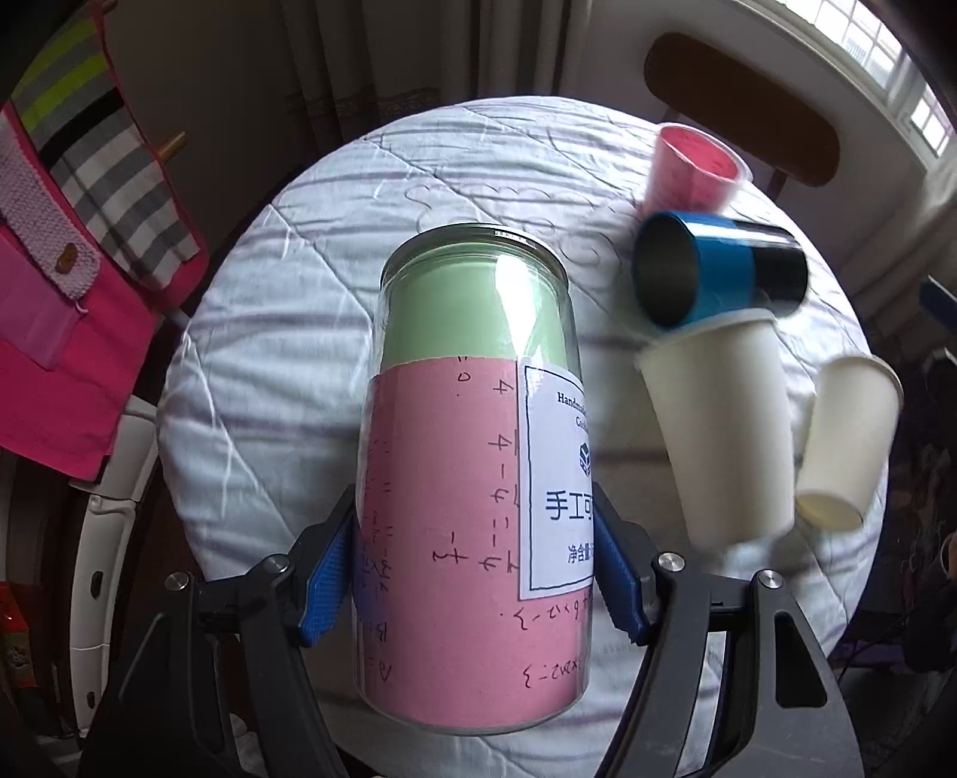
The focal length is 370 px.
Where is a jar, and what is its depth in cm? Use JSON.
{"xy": [477, 538], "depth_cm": 7.0}
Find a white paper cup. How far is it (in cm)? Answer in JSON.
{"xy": [712, 376], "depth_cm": 11.7}
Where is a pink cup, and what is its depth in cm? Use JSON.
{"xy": [695, 174], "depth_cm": 15.4}
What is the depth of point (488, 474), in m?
0.076
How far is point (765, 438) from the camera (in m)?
0.108
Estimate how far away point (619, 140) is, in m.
0.250
